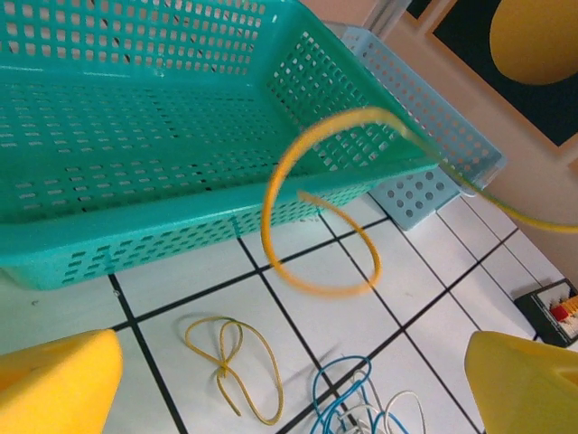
Along its own axes, the gripper should go toward the teal basket at pixel (136, 236) by 5.7 cm to the left and 0.8 cm up.
Depth-wise, along the approach, the teal basket at pixel (136, 236) lies in front of the fingers by 4.6 cm.
